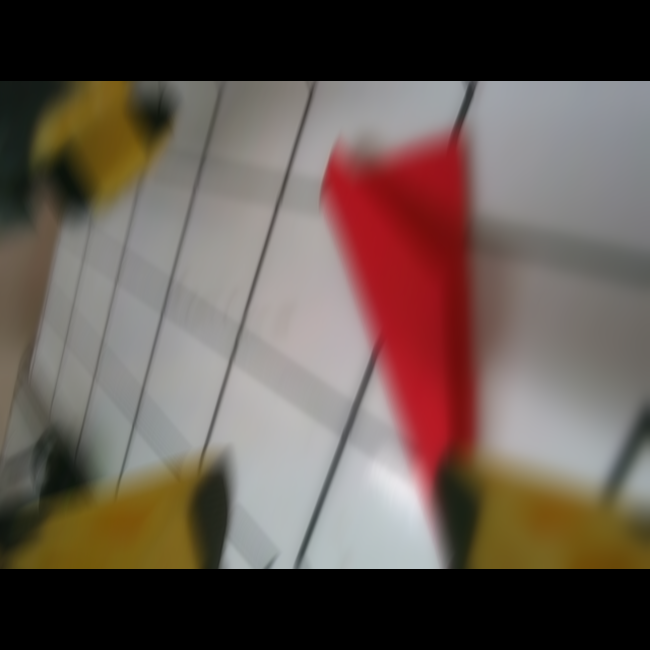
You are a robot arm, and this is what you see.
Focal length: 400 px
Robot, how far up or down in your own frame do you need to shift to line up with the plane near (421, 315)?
0.3cm up
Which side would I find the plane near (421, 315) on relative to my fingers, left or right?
Right
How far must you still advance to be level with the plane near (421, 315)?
About 8.5cm
